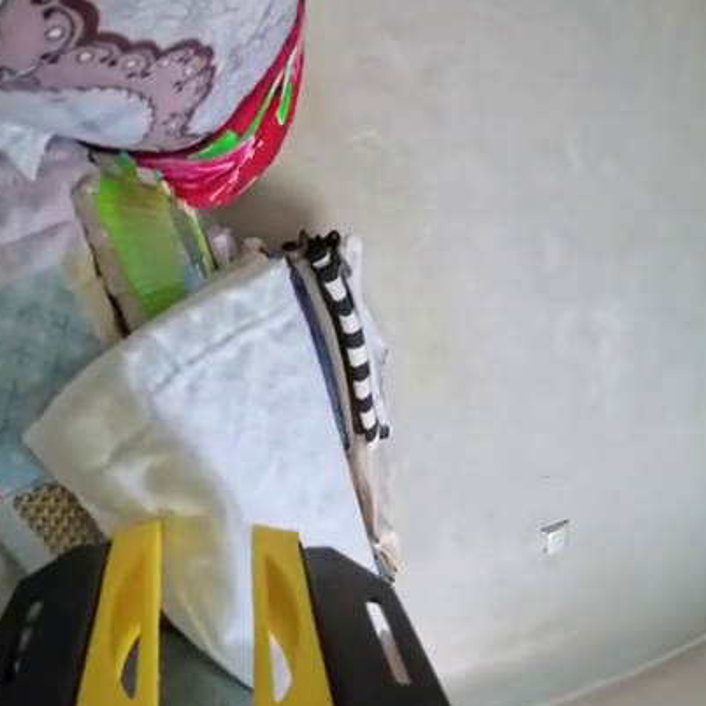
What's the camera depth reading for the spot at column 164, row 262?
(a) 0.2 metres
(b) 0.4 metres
b
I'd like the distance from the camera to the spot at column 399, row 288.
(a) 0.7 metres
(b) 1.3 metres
b
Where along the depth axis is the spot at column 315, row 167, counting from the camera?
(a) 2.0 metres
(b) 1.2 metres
b
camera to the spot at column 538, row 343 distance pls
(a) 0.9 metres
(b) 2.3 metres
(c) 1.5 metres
c
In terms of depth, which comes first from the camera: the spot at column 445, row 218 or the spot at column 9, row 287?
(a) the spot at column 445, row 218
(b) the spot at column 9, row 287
b
